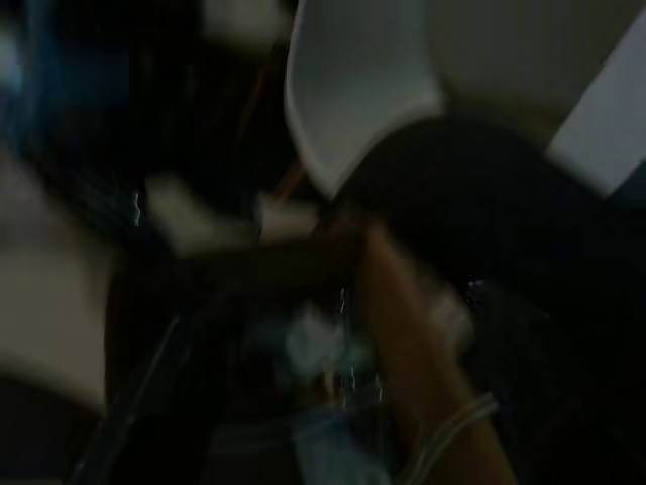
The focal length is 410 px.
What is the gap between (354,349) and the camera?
0.419 meters

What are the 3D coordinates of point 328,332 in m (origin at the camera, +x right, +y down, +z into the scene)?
(0.006, 0.100, 0.431)

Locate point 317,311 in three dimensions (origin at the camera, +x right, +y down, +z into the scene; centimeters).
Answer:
(-0.6, 8.1, 44.8)

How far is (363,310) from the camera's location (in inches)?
17.28

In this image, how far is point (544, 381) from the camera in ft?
0.248

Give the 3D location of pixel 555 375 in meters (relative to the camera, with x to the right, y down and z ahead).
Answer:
(0.043, 0.025, 0.075)

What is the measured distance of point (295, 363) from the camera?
0.402m

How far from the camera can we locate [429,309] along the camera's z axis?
36.0cm

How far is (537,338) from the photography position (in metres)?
0.080

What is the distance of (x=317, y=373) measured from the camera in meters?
0.395

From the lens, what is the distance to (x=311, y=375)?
39.3 centimetres

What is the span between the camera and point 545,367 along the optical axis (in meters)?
0.076

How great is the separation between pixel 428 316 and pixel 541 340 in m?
0.267
